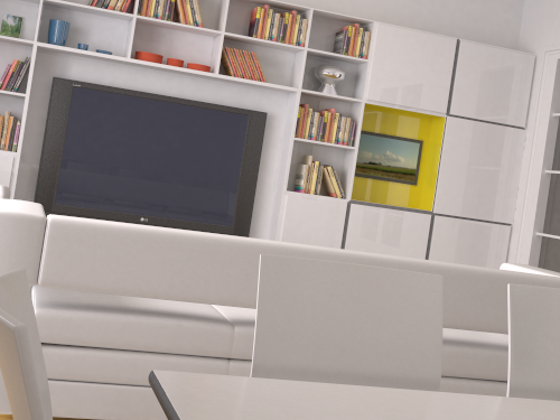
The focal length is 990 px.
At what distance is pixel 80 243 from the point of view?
373 cm

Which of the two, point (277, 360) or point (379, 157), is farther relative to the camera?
point (379, 157)

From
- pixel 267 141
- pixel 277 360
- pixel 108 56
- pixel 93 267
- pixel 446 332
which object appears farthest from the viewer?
pixel 267 141

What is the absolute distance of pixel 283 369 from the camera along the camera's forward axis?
233 cm

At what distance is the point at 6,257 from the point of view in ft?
12.1

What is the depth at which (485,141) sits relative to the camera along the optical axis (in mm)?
8239

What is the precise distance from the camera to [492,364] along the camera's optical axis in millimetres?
4186

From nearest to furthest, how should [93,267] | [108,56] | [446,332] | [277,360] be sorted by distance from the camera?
[277,360], [93,267], [446,332], [108,56]

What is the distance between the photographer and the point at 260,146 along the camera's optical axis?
8.00 m

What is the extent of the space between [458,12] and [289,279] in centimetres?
660

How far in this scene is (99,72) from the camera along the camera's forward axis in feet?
25.4

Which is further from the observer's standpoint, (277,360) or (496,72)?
(496,72)

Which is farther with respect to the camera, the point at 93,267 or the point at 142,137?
the point at 142,137

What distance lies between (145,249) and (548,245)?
5.27 m

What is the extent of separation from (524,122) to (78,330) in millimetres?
5491

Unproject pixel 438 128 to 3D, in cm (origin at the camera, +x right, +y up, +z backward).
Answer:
(133, 69, -827)

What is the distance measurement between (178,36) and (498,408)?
20.6 ft

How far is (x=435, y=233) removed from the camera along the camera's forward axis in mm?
8178

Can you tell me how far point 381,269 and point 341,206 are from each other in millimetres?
5500

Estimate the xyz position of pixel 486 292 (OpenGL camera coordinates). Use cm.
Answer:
(87, -35, -415)

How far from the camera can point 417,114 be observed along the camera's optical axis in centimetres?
833

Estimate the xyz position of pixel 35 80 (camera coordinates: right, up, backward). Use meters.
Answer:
(-1.83, 0.98, -7.63)

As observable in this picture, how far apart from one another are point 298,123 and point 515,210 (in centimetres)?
203
